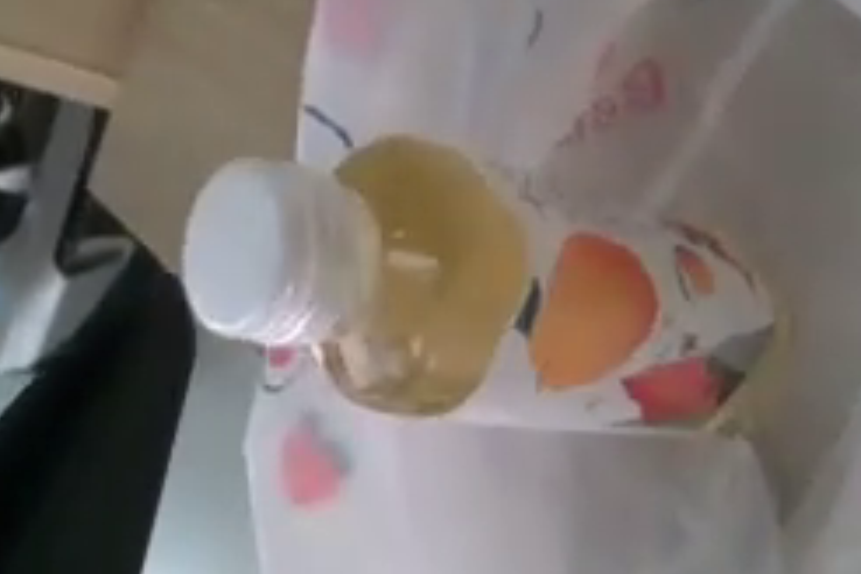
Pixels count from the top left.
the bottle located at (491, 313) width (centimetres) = 5.8
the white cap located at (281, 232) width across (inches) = 1.5
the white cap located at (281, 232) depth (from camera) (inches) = 9.4
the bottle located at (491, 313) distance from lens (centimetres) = 27.3
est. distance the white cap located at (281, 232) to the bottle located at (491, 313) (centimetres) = 5.6
